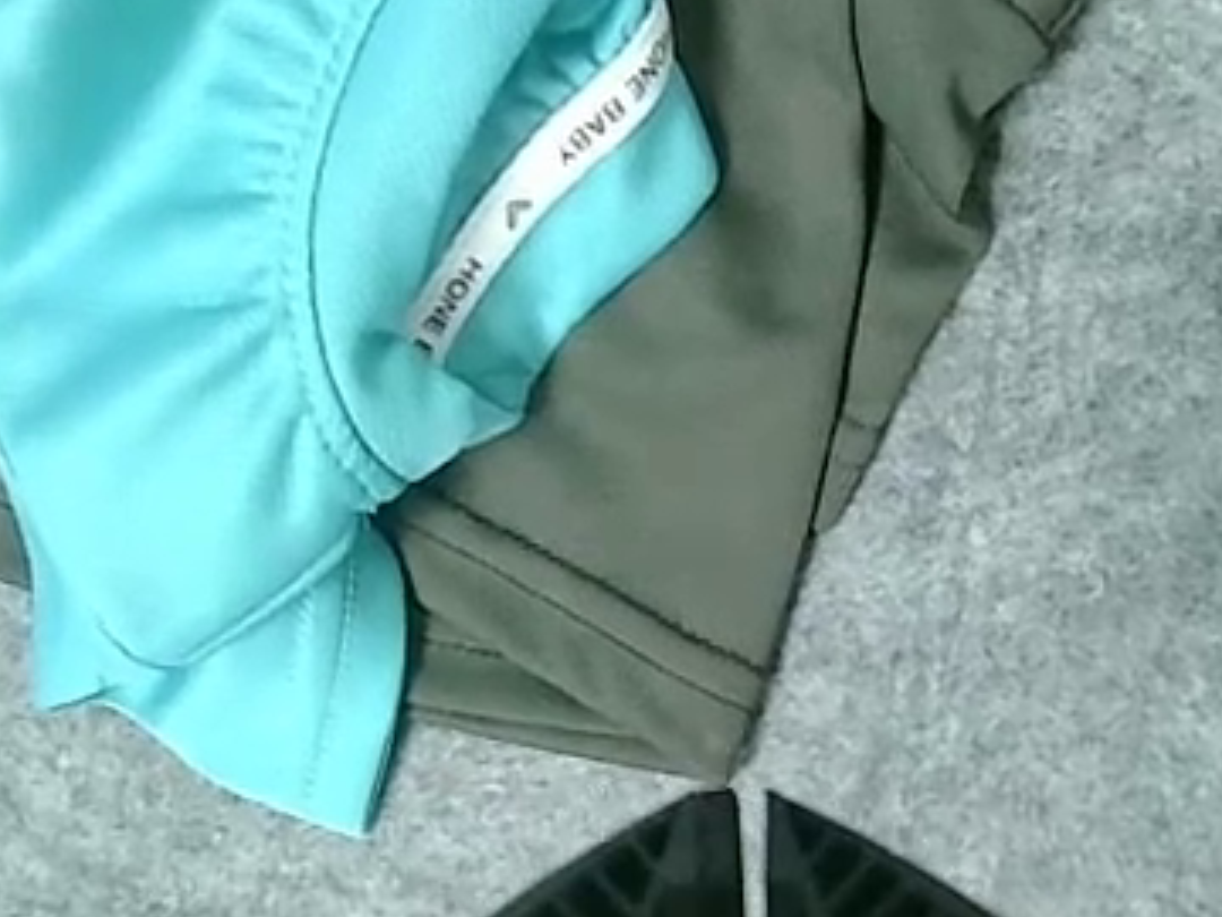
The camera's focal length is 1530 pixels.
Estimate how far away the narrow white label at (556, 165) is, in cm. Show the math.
True size: about 6.1 cm
Endpoints: (408, 338), (671, 31)
Size in pixels = sqrt((671 - 408)^2 + (338 - 31)^2) = 404 px
Distance = focal length * true size / size in pixels = 1530 * 6.1 / 404 = 23.1 cm
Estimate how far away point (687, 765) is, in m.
0.246
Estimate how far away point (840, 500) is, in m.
0.244
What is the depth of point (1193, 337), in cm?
23.5
